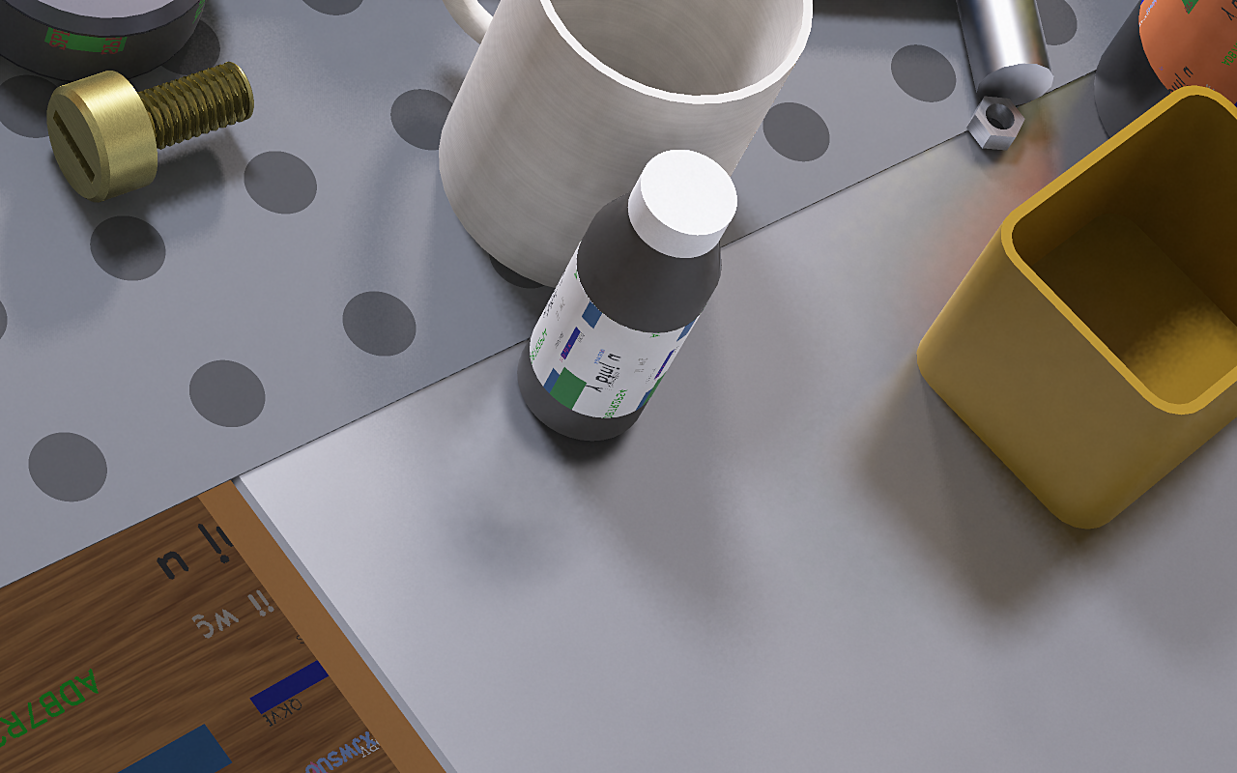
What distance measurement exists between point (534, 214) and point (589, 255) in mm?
64

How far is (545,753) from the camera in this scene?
1.216 m

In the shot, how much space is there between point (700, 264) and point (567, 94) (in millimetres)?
69

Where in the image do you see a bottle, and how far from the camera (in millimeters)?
(628, 299), 1209 millimeters

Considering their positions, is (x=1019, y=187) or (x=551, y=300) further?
(x=1019, y=187)

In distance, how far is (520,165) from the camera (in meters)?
1.262

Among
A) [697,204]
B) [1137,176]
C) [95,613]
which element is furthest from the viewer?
[95,613]

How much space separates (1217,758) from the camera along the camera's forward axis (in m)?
1.286

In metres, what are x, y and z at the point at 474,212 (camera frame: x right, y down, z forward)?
(-0.046, -0.056, 1.294)

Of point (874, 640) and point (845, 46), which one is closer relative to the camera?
point (874, 640)

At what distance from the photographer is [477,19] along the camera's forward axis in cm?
130.9

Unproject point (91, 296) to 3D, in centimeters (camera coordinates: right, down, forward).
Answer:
(-16.3, -2.8, 124.9)

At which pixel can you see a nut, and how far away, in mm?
[1002, 115], 1388 mm

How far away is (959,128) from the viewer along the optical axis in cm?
138.5

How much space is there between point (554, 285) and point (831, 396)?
0.321 feet

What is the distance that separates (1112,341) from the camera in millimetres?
1355

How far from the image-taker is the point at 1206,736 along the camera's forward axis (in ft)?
4.229

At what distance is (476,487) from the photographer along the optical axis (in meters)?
1.256

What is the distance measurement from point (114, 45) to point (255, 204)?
0.221ft
